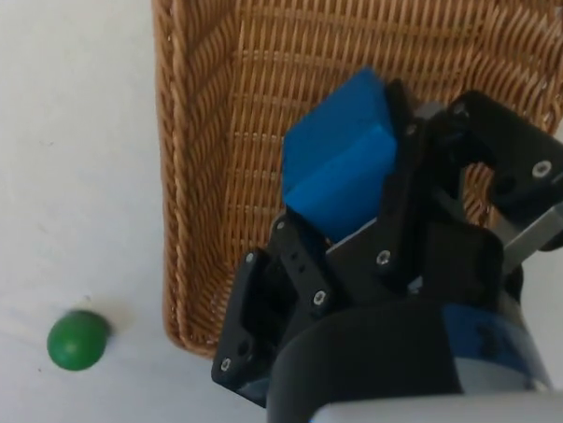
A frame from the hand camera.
The green ball at (77, 338) sits deeper in the scene than the basket floor at (212, 128), by 11.9 cm.
From the lens, pixel (165, 392) is about 52.0 cm away.
Pixel (40, 310) appears at a camera distance of 45.5 cm.
